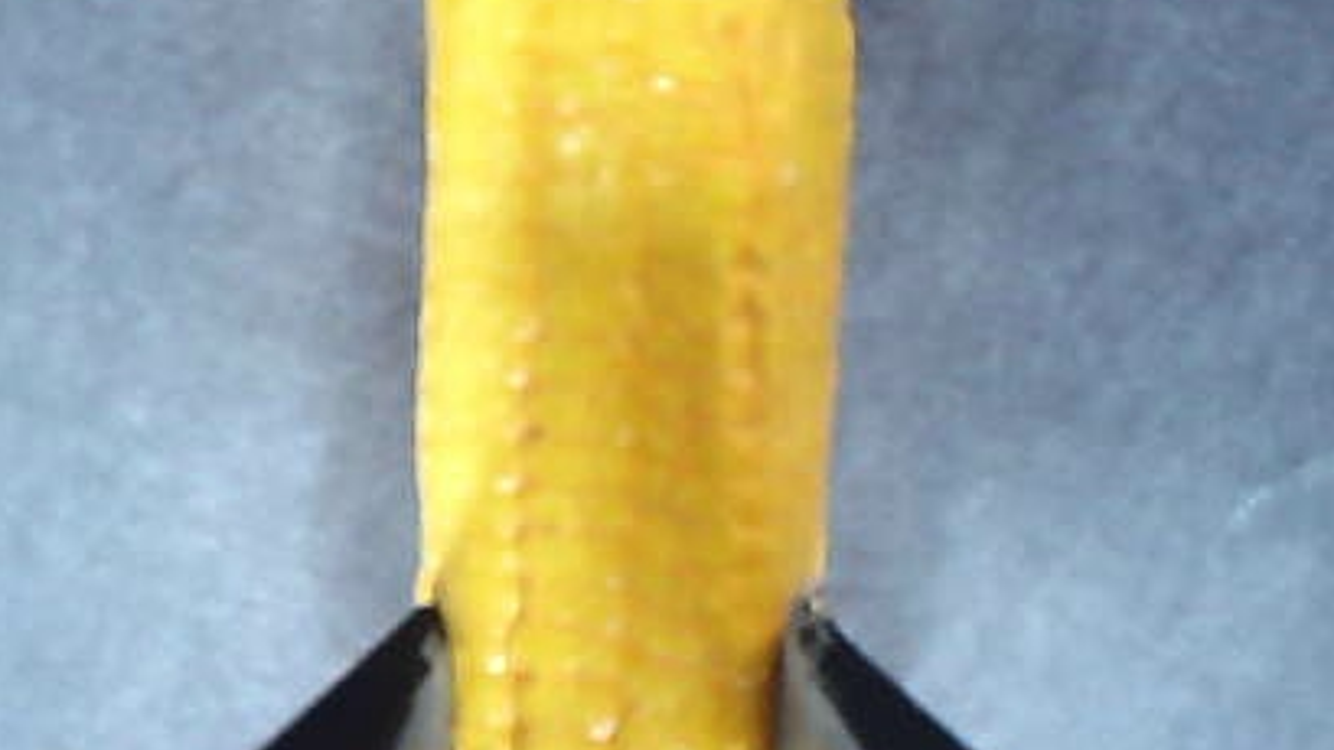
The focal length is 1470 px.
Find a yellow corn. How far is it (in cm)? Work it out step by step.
Location: (640, 40)
Edges: (427, 313), (834, 321)
Size in pixels = √((834 - 427)² + (321 - 313)²) = 407 px
Actual size ≈ 3.4 cm
Distance = focal length · actual size / size in pixels = 1470 · 3.4 / 407 = 12.3 cm
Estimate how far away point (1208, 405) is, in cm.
14.8
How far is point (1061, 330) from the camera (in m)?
0.148
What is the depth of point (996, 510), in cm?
15.3
